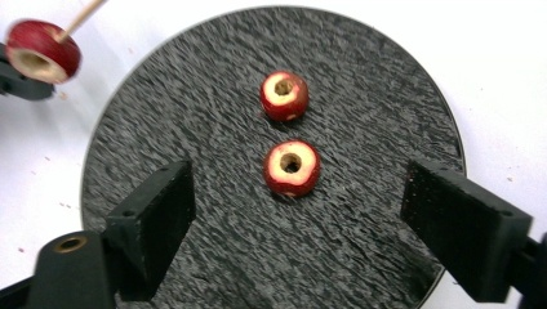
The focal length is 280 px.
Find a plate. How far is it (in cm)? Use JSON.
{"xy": [194, 116], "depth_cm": 18.0}
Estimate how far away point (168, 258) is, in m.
0.077
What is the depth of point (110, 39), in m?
0.231
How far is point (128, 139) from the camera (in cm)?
17.3
